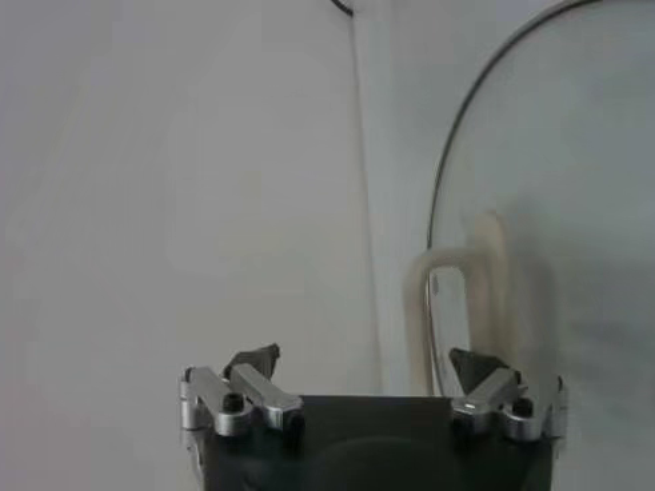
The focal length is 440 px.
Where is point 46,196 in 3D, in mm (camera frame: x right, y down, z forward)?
(-317, -55, 508)

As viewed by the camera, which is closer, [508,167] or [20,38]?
[508,167]

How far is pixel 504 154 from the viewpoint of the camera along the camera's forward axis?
0.231 m

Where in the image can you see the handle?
[460, 314]

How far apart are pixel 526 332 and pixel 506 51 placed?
0.157 meters

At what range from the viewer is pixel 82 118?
0.515m

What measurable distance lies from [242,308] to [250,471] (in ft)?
1.345

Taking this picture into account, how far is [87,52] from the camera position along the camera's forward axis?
1.696 feet

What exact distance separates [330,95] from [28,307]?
42.4 centimetres

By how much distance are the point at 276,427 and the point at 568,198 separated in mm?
153

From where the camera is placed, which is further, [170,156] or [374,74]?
[170,156]

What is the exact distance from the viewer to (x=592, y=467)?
190 mm

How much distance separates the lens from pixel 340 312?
53.8cm

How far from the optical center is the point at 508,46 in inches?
8.73

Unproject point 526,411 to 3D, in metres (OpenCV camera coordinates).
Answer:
(0.070, 0.058, 0.149)

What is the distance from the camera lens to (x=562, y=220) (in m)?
0.193

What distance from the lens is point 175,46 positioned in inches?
20.75
